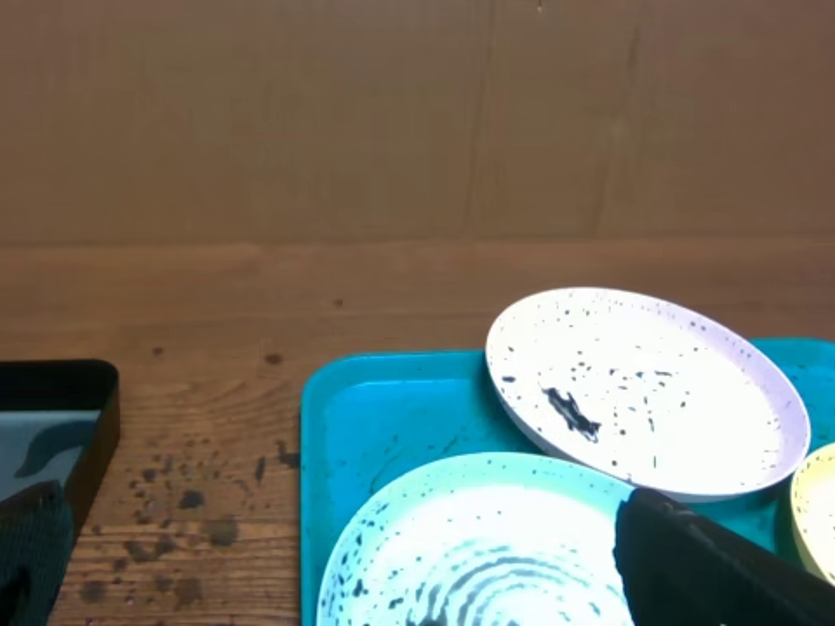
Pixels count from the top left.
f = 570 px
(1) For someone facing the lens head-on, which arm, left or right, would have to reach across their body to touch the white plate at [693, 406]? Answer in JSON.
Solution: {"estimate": "right"}
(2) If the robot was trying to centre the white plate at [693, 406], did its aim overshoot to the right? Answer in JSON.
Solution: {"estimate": "no"}
